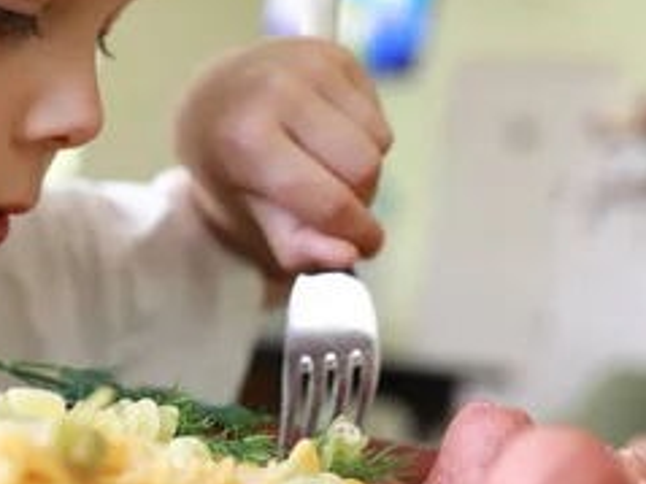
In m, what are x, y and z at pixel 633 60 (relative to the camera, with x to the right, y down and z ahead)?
(1.44, -0.84, 7.02)

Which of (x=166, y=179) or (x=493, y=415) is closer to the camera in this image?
(x=493, y=415)

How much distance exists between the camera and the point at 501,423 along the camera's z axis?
0.45 meters

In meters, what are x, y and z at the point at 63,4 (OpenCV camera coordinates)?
(-0.10, -0.09, 0.57)

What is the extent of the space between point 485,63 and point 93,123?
714cm

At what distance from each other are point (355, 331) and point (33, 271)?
0.24 meters

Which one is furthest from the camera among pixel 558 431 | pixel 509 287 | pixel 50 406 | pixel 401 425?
pixel 509 287

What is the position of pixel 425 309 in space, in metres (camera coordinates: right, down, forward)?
(0.52, 0.34, 7.80)

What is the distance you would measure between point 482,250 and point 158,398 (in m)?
7.18

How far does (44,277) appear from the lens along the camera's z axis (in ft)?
2.64

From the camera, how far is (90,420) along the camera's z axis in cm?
39

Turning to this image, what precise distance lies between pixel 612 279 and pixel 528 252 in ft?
7.47

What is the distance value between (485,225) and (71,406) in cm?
728

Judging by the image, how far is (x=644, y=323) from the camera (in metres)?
5.19

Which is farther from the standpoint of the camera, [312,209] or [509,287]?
[509,287]

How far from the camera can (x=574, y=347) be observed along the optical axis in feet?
17.4

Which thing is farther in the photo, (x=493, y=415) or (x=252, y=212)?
(x=252, y=212)

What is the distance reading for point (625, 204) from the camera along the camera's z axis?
519cm

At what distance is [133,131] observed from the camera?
1.85 metres

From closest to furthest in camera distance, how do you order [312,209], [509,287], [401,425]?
[312,209] < [401,425] < [509,287]

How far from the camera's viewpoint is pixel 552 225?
7422 millimetres

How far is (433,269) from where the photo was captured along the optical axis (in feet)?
25.7

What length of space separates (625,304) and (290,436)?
477cm
